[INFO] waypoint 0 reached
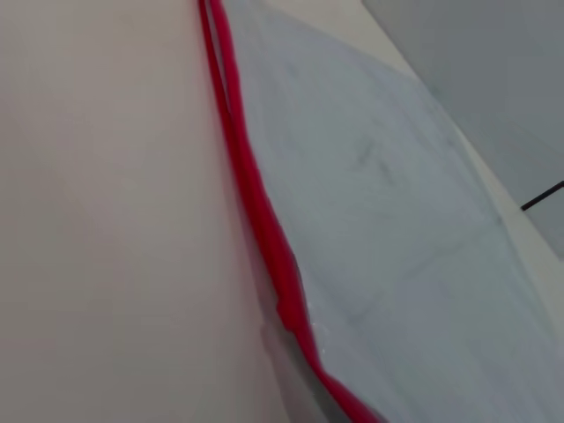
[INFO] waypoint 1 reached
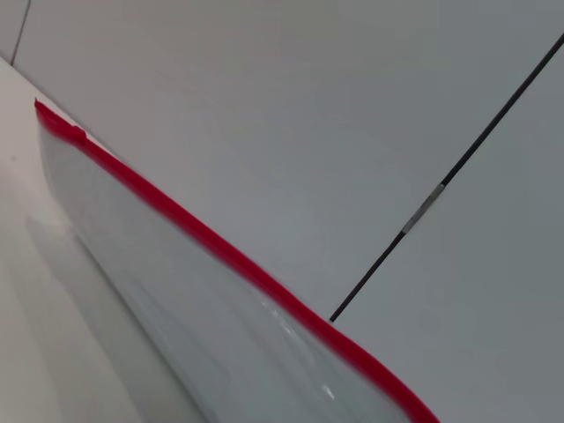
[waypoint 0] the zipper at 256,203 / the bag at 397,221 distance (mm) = 101
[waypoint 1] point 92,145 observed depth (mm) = 503
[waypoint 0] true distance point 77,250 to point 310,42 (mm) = 242
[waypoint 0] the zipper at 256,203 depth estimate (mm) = 232
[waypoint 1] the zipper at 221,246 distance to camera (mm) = 471
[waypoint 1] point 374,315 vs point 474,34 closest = point 474,34
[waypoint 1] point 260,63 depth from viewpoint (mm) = 419
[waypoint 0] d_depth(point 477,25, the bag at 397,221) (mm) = 124
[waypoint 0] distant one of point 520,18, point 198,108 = point 520,18
